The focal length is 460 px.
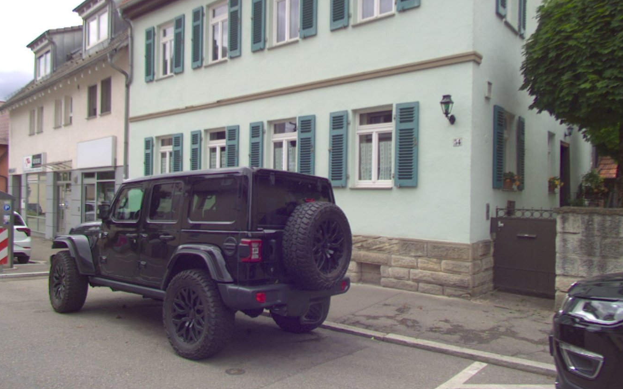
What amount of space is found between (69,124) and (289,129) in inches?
426

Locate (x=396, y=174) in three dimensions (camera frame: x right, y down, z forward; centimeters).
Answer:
(143, -34, 808)

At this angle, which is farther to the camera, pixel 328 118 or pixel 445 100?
pixel 328 118

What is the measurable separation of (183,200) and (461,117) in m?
4.64

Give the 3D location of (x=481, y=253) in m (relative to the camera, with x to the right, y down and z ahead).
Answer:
(2.64, 0.91, 7.53)

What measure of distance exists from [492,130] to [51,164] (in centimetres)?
1709

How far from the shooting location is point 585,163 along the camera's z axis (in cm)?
1504

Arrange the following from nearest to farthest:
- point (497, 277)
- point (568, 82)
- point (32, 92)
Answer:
point (568, 82), point (497, 277), point (32, 92)

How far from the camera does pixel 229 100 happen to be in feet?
35.1

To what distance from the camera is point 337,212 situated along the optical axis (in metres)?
4.72

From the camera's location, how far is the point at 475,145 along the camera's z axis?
24.5ft

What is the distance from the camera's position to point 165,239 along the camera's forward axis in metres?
4.92

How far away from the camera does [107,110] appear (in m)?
14.9

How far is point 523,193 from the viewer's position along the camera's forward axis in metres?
9.56

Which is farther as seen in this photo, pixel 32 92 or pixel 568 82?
pixel 32 92

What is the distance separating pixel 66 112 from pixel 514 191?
16156 mm

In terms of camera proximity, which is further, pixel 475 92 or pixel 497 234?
pixel 497 234

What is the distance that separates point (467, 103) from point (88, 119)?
13.5 m

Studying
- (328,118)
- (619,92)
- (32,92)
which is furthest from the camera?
(32,92)

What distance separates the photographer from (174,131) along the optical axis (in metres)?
12.1

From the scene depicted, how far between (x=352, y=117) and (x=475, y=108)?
7.23 ft

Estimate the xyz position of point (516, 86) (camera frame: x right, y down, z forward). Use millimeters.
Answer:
(3890, -2002, 9217)

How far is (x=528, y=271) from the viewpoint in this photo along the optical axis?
7777 millimetres
